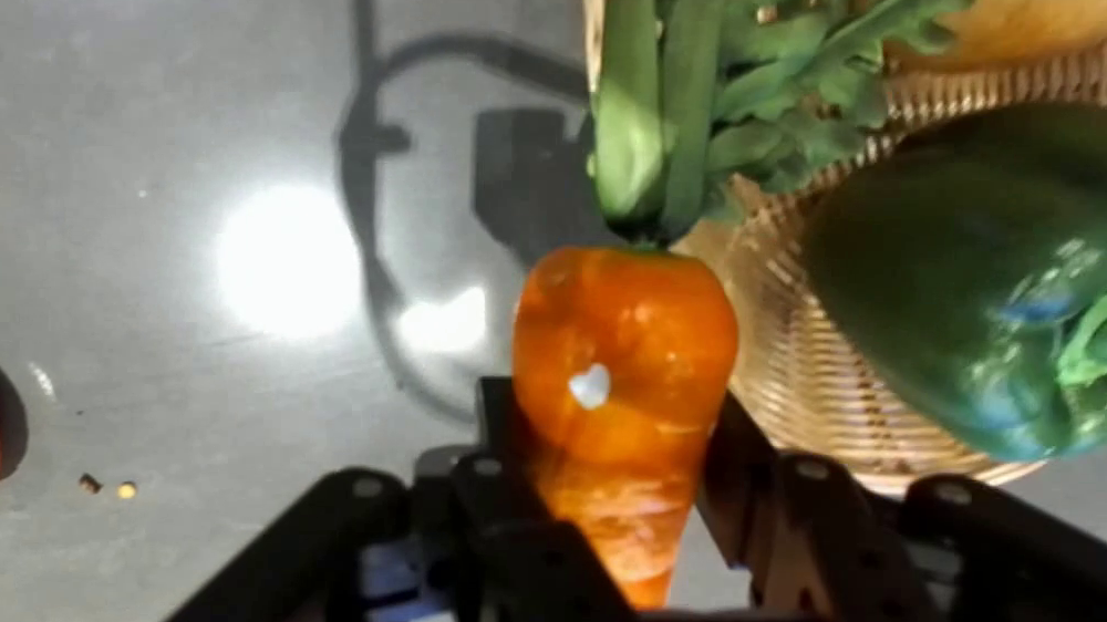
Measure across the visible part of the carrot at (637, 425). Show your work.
True span ≈ 3.5 cm
Opposite edges: (513, 391), (707, 445)
Span in the image = √((707 - 513)² + (445 - 391)²) = 201 px
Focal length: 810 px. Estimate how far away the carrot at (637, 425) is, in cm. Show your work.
Distance = focal length · true span / span in the image = 810 · 3.5 / 201 = 14.1 cm
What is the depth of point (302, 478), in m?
0.29
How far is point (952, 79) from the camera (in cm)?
22.5
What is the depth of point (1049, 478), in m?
0.29
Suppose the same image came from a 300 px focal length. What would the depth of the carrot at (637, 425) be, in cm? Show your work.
Distance = focal length · true span / span in the image = 300 · 3.5 / 201 = 5.2 cm
